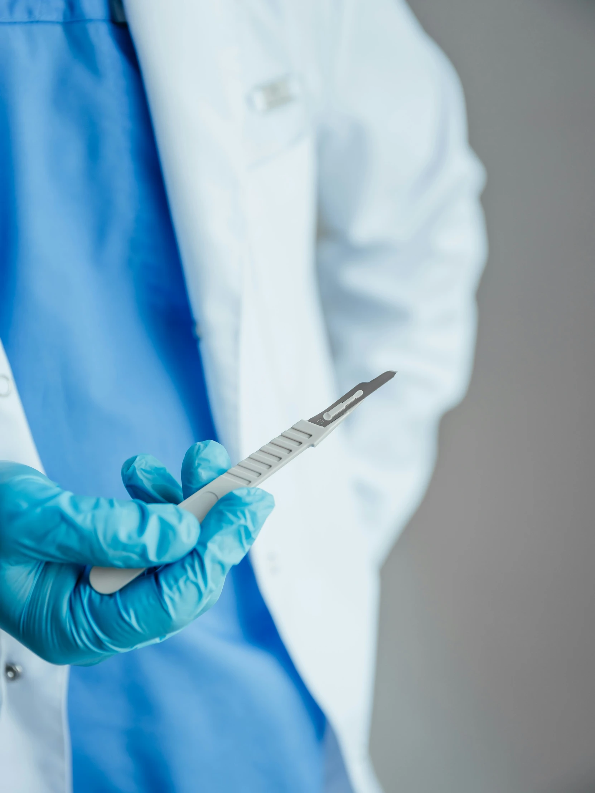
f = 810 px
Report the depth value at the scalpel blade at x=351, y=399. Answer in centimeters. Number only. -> 31.0
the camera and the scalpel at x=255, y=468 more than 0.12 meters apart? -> Yes.
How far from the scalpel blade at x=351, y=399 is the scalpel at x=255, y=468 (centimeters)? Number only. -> 4.7
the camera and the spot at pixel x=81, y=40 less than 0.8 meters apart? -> Yes.
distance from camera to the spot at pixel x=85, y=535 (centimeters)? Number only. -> 28.1
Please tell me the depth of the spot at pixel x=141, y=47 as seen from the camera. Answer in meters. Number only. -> 0.405
